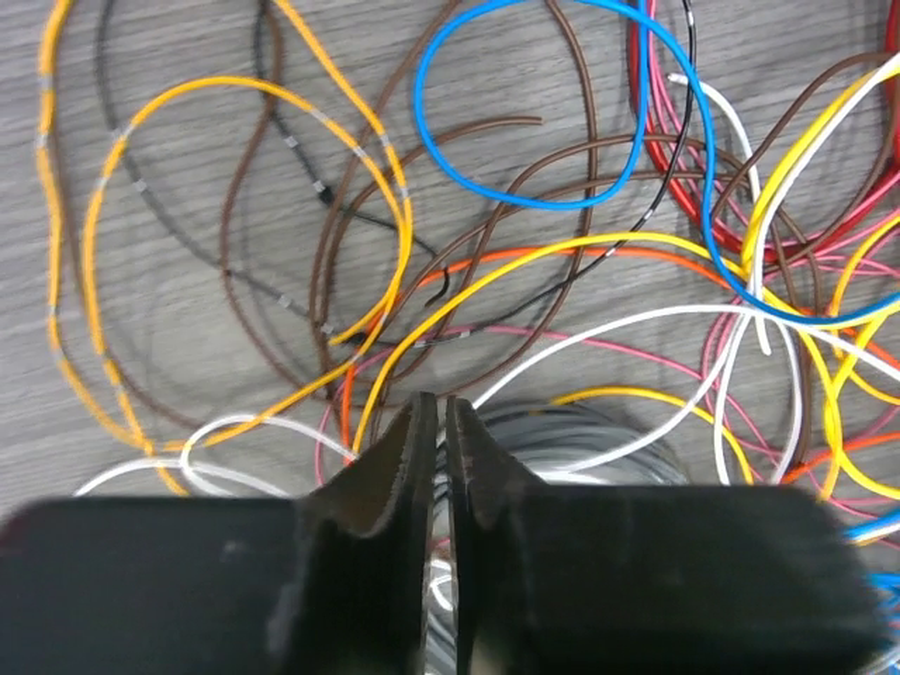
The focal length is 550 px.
Hey, is the hand aimed at the grey coil at pixel (605, 429) to within about 2 centimeters?
A) No
B) Yes
Answer:
A) No
What's the z-distance of the grey coil at pixel (605, 429) from the camera?
A) 16.5 centimeters
B) 24.8 centimeters
C) 11.0 centimeters
Answer:
A) 16.5 centimeters
